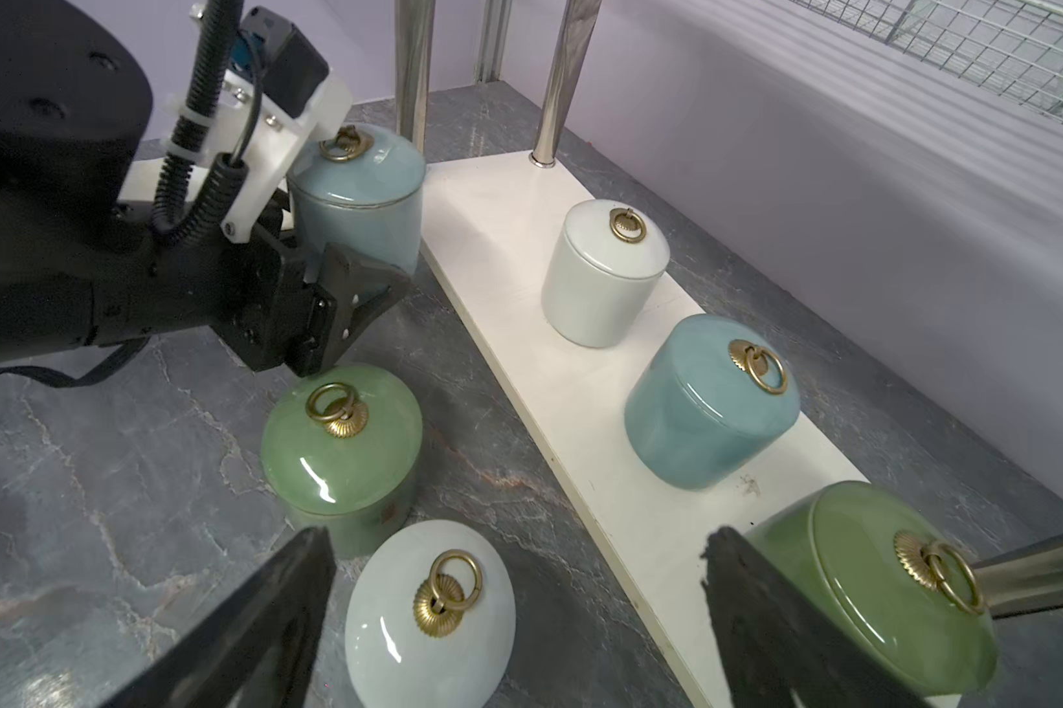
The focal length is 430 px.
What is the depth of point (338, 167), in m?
0.222
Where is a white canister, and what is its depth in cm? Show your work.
Pixel: (426, 610)
Edge pixels: (347, 614), (514, 614)
Size in pixels = 514 - 347 = 167 px
Actual size ≈ 7.4 cm
Distance = focal length · actual size / size in pixels = 430 · 7.4 / 167 = 19.1 cm
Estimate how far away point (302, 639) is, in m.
0.086
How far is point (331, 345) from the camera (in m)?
0.219
